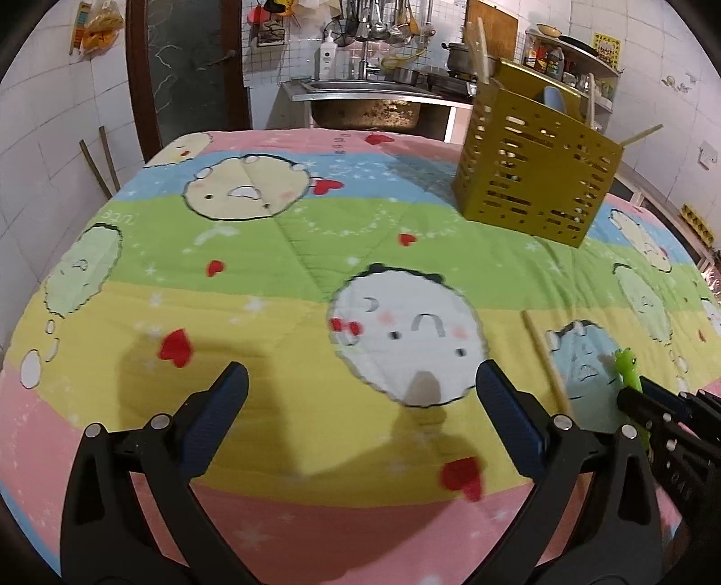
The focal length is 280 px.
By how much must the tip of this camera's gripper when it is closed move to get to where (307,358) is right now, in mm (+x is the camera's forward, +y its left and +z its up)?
(9, 27, -3)

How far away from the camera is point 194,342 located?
0.444 ft

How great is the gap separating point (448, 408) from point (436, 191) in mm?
213

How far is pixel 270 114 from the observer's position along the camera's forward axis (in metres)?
1.185

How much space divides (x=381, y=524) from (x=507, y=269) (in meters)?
0.194

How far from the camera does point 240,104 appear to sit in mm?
1099

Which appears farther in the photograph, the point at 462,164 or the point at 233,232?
the point at 462,164

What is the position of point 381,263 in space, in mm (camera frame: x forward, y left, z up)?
(193, -14, 16)

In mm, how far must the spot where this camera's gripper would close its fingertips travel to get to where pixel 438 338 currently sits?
52

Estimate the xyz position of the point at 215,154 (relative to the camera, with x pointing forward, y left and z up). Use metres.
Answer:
(0.307, 0.195, 0.178)

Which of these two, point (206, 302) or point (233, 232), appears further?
point (233, 232)

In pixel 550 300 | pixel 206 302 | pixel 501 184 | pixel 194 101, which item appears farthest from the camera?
pixel 194 101

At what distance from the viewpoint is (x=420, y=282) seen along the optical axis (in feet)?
0.602

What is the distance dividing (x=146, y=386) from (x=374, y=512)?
0.132m

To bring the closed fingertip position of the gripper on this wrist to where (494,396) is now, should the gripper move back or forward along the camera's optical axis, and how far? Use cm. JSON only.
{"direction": "back", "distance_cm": 3.9}

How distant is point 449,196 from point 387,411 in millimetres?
219

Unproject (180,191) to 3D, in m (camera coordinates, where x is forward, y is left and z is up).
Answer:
(0.236, 0.190, 0.100)

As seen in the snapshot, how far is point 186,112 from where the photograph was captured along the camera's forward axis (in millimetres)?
1024

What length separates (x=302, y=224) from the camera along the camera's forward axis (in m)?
0.215

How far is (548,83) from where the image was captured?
18.2cm

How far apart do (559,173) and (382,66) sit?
138.2cm

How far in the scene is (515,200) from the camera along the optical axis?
22.3 centimetres

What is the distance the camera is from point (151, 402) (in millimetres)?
107

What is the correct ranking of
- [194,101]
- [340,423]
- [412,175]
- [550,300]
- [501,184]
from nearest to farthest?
[340,423] → [550,300] → [501,184] → [412,175] → [194,101]

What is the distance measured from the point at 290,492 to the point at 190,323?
0.109 metres

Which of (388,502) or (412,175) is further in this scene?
(412,175)

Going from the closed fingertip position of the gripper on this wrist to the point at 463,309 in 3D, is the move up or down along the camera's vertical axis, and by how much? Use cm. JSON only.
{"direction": "up", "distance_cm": 2.0}
